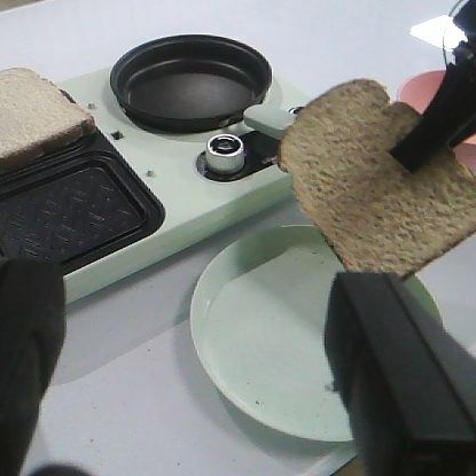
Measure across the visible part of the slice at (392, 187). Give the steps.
True span ≈ 13.2 cm
Edge pixels: (324, 95), (441, 254)
Span in pixels = √((441 − 324)² + (254 − 95)²) = 197 px
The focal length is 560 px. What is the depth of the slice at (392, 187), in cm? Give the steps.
Depth = focal length × true span ÷ span in pixels = 560 × 13.2 ÷ 197 = 37.5 cm
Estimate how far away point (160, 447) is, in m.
0.370
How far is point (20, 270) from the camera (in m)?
0.107
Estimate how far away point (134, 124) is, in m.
0.545
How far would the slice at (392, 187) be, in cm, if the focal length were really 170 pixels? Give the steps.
Depth = focal length × true span ÷ span in pixels = 170 × 13.2 ÷ 197 = 11.4 cm
